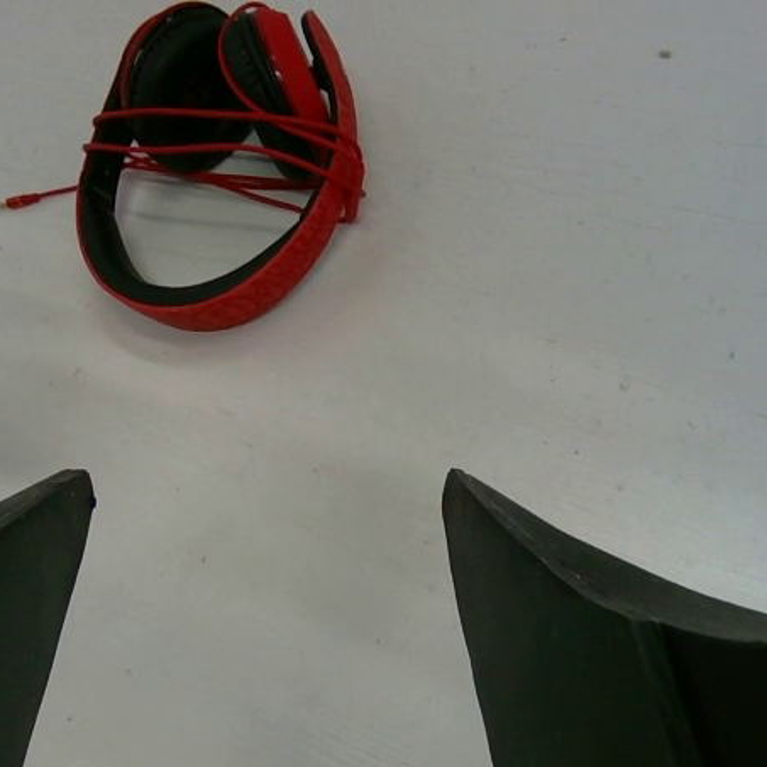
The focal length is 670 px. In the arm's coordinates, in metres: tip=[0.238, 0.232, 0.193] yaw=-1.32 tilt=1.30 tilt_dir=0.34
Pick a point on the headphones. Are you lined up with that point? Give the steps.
Headphones: at (209, 75)
Spot straight below the gripper: (393, 596)
Error right in the picture ≈ -0.076 m
Error up in the picture ≈ 0.275 m
Picture right, in the arm's axes = (cos(yaw), sin(yaw)) = (cos(-1.32), sin(-1.32)) = (0.248, -0.969)
Picture up, in the arm's axes = (-sin(yaw), cos(yaw)) = (0.969, 0.248)
Move = error right × picture right + error up × picture up = -0.076 × (0.248, -0.969) + 0.275 × (0.969, 0.248) = (0.248, 0.142) m
New position = tip + move = (0.238, 0.232) + (0.248, 0.142) = (0.486, 0.374) m
Length of the move = √(0.248² + 0.142²) = 0.286 m
Lined up (within 0.02 m)? 0.286 ≥ 0.02, so no
